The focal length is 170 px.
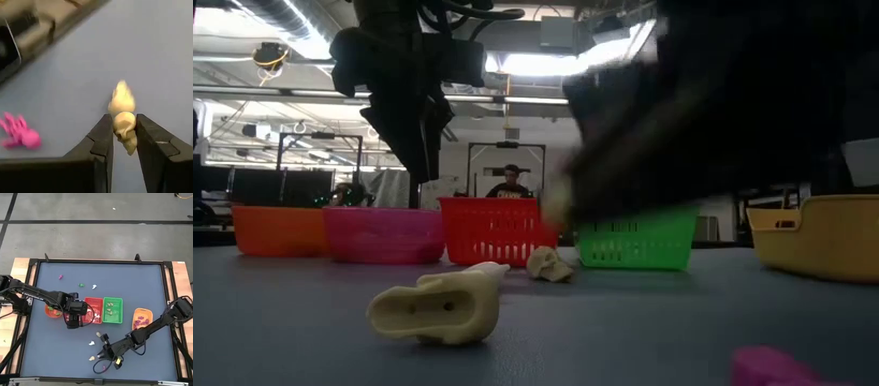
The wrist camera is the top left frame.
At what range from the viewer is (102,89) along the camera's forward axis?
0.167m

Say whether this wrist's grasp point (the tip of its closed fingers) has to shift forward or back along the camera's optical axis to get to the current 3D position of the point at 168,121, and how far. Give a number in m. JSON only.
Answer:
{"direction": "forward", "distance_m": 0.047}

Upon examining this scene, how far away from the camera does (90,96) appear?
0.531 ft

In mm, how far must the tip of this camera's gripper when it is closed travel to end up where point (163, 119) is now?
65

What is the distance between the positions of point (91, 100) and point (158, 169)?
3.88 inches

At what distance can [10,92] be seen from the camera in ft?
0.510

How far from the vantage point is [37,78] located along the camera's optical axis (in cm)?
16.7

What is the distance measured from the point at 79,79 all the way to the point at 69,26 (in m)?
0.082

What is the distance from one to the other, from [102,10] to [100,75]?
11.6 cm

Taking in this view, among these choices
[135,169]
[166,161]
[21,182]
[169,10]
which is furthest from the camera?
[169,10]

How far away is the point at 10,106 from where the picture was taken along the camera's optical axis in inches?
5.83

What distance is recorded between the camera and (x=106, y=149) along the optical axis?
6.6 centimetres

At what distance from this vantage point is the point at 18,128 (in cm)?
12.9

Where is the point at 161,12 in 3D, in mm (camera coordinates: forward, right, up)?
(257, 99, 127)

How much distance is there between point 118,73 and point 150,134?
112 millimetres

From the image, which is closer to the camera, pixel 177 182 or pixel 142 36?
pixel 177 182

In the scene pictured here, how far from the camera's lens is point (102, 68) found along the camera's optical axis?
0.598ft

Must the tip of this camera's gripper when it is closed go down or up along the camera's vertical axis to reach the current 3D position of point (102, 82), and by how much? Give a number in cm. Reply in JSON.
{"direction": "up", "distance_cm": 3.3}

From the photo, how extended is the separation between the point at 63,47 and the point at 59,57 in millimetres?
14

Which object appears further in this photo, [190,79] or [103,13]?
[103,13]

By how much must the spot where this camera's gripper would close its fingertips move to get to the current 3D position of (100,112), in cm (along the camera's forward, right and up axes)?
(4.5, -1.3, 0.5)

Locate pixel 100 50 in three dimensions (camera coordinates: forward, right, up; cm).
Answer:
(19.6, 0.5, 5.1)

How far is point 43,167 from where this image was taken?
35 millimetres

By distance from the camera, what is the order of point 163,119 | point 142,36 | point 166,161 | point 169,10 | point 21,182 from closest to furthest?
point 21,182 → point 166,161 → point 163,119 → point 142,36 → point 169,10

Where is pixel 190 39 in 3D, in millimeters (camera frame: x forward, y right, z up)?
(229, 127, 78)

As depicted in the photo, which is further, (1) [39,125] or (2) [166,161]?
(1) [39,125]

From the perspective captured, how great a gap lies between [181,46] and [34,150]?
0.207m
